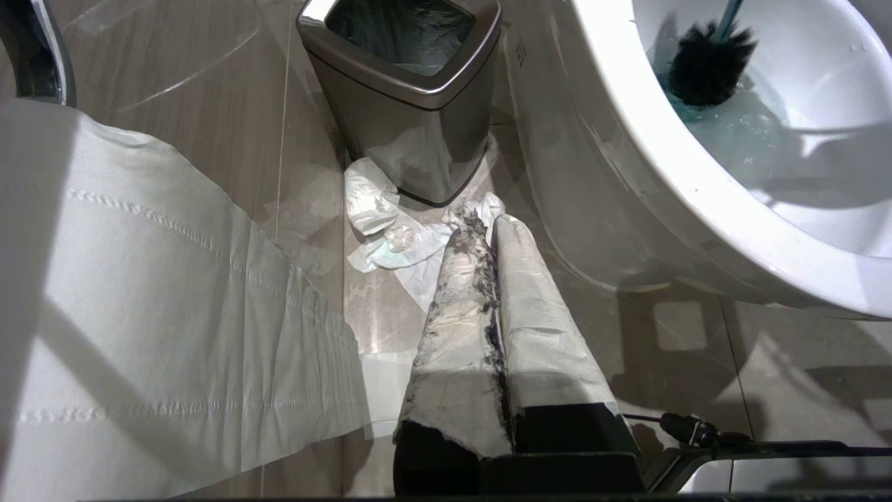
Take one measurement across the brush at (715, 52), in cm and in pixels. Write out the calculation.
True size ≈ 8.1 cm
Edge pixels: (683, 37), (745, 66)
Apparent size = sqrt((745 - 683)^2 + (66 - 37)^2) = 68 px
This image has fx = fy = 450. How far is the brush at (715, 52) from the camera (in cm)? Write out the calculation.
Depth = focal length * true size / apparent size = 450 * 8.1 / 68 = 53.6 cm
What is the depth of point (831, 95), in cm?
48.7
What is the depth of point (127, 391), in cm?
11.6
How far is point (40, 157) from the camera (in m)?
0.111
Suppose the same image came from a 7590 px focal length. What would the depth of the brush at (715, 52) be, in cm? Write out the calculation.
Depth = focal length * true size / apparent size = 7590 * 8.1 / 68 = 904.1 cm
